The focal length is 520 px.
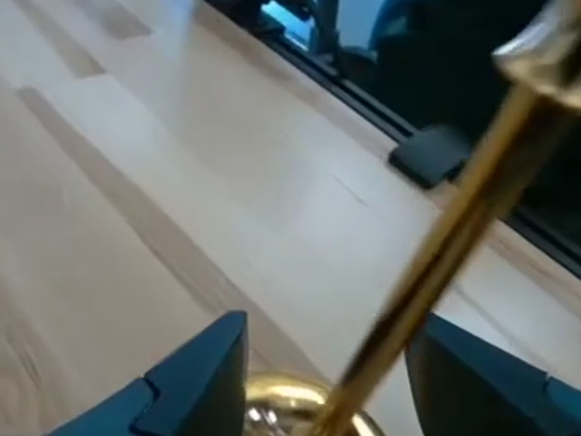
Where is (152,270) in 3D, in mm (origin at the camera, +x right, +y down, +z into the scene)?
(-47, 18, 175)

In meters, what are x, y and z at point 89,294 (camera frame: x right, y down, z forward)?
(-0.063, 0.024, 0.162)

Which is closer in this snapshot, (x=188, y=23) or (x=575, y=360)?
(x=575, y=360)

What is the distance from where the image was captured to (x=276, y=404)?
0.447 ft

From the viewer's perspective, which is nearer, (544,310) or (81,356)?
(81,356)

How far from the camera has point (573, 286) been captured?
22.3 cm

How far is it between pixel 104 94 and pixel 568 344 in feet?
0.74

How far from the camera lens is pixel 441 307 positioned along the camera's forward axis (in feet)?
0.64

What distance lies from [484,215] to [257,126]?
20.7 cm

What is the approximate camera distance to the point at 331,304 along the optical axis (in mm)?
184

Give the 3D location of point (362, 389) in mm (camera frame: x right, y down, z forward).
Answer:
(12, 29, 88)

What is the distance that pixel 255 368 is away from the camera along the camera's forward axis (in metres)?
0.16

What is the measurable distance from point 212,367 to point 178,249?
11.3 centimetres

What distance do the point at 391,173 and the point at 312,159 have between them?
4.0cm

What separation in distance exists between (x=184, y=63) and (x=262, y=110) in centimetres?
5.5

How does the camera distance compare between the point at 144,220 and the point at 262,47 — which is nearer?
the point at 144,220

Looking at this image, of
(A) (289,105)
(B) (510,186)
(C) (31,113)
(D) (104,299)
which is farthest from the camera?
(A) (289,105)

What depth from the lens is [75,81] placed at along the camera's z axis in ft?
0.82

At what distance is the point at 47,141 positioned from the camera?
21.3 cm

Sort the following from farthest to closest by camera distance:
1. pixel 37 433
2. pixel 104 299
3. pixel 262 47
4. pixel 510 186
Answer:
pixel 262 47 → pixel 104 299 → pixel 37 433 → pixel 510 186

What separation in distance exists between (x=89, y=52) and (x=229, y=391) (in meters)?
0.24

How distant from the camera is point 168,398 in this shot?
0.221ft

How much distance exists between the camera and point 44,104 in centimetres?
23.1
